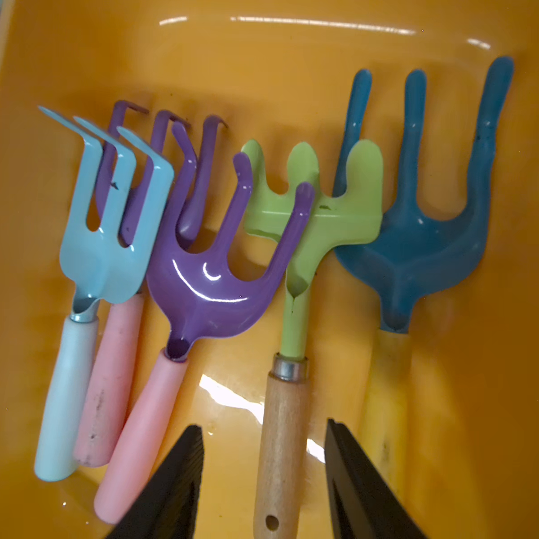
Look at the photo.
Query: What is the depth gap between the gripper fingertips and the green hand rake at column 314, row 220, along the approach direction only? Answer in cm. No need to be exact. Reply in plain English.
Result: Projected onto the approach axis, the distance from the fingertips to the green hand rake at column 314, row 220 comes to 8 cm.
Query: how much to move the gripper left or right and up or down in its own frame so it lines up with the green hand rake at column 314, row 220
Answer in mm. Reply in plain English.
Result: Aligning the claw with the green hand rake at column 314, row 220 in the gripper's frame takes 20 mm right and 41 mm up.
